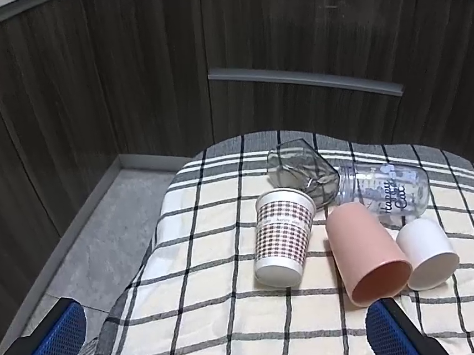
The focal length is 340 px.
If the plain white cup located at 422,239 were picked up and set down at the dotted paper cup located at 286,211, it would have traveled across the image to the left.
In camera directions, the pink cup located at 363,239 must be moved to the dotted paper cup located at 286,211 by 8 cm left, 3 cm up and 3 cm forward.
